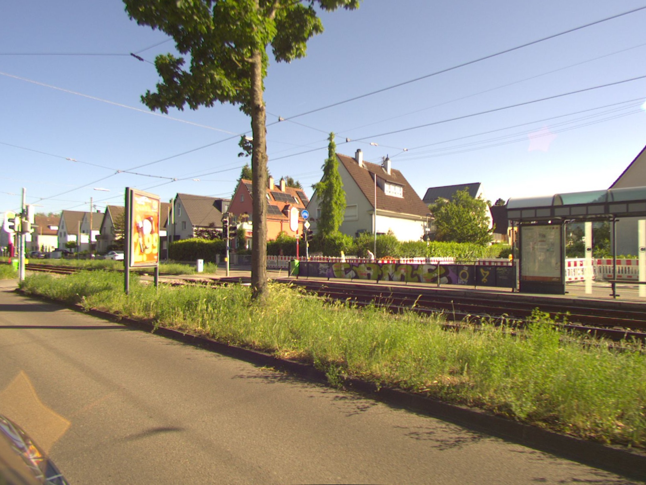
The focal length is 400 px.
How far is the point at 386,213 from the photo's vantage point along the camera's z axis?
1503 inches

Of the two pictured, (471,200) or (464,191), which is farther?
(464,191)

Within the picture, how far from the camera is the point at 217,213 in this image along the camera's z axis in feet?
215

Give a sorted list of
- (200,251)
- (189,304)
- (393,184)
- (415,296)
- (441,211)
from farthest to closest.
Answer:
1. (441,211)
2. (200,251)
3. (393,184)
4. (415,296)
5. (189,304)

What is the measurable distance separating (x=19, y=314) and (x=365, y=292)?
10.3 metres

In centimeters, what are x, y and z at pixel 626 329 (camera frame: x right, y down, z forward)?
(609, 169, 782)

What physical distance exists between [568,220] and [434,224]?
33139mm

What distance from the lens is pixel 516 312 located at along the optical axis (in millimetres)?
10681

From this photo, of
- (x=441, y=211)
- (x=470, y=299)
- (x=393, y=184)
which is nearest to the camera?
(x=470, y=299)

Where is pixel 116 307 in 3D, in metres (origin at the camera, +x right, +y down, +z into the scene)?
(-4.86, 1.49, 9.76)

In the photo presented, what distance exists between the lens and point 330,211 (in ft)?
107

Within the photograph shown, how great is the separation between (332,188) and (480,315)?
23.7 m

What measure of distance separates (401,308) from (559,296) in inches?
200

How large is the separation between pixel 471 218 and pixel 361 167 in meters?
13.2

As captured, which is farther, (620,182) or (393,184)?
(393,184)

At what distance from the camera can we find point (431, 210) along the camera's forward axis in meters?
51.6

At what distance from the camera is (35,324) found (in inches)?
359

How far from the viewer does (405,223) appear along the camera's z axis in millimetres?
41227

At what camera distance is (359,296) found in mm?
14524

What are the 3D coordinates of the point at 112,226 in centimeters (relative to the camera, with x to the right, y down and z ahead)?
(-4127, -304, 8147)

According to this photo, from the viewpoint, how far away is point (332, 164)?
33.1 m

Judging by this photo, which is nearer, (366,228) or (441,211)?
(366,228)

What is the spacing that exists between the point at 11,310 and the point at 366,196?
30.4m
